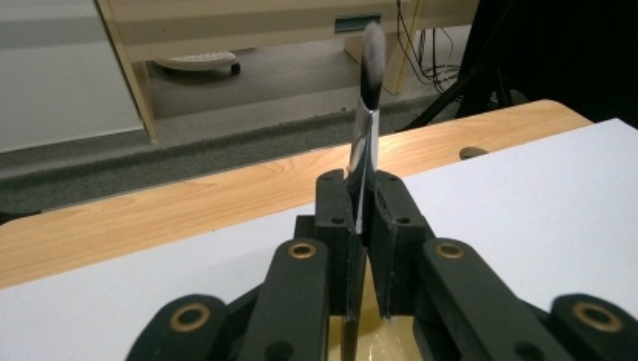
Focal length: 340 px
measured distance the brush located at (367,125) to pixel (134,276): 27.0 centimeters.
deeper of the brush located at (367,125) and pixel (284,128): Pixel (284,128).
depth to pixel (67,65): 105.6 centimeters.
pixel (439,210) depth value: 34.9 centimeters.
